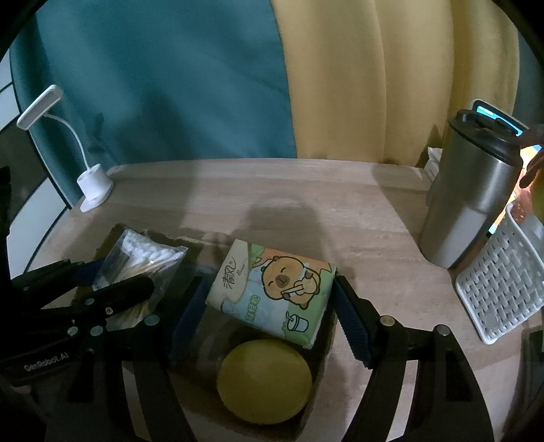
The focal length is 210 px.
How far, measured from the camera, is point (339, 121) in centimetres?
29.9

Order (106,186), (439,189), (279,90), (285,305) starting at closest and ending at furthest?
(285,305), (439,189), (279,90), (106,186)

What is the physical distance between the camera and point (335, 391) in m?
0.127

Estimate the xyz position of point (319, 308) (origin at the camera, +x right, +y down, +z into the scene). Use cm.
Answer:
(2.5, 4.2, 9.4)

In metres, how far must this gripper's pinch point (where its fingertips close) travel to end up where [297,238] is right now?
0.126

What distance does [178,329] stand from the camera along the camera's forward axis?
7.1cm

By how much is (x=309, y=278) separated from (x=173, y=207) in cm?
30.0

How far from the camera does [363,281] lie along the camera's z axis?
196mm

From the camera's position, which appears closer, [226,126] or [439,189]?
[439,189]

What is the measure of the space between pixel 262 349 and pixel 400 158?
0.382m

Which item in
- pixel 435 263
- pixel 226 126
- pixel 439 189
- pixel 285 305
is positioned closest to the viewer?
pixel 285 305

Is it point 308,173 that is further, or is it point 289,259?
point 308,173

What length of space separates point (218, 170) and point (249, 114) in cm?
12.6

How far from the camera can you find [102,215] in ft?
1.179

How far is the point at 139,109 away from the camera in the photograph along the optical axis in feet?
1.135

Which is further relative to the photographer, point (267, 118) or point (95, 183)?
point (95, 183)

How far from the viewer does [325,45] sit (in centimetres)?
20.2

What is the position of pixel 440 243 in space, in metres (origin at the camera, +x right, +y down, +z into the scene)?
(0.181, 0.023, 0.166)

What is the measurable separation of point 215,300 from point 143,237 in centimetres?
8.7

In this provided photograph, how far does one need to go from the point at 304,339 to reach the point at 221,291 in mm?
50

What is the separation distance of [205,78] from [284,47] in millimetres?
143

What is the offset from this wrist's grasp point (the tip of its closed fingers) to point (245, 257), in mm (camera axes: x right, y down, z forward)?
(-15, -16, -13)

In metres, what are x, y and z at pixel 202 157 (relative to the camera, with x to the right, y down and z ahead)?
(-0.151, -0.143, 0.437)

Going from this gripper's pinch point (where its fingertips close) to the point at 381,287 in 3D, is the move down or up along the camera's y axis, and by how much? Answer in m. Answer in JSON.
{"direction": "down", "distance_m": 0.031}

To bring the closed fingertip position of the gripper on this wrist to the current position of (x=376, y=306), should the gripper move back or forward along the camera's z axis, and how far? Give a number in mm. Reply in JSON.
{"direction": "forward", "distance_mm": 45}

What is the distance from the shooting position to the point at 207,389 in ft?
0.429

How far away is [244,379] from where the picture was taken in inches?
3.77
